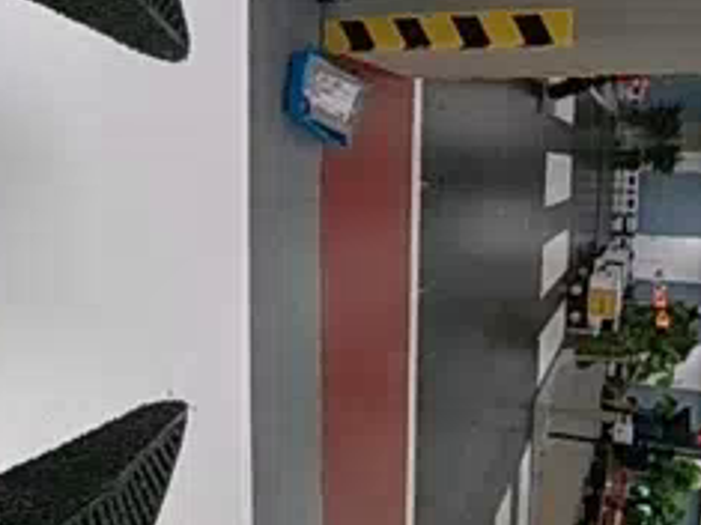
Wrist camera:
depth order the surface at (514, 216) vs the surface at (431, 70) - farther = The surface at (514, 216)
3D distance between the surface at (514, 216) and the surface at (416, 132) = 230cm
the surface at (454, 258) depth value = 373cm
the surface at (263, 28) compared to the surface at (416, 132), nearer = The surface at (263, 28)
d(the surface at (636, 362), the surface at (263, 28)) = 791cm
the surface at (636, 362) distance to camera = 829cm
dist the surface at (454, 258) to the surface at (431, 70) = 149cm
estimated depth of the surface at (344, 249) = 243cm
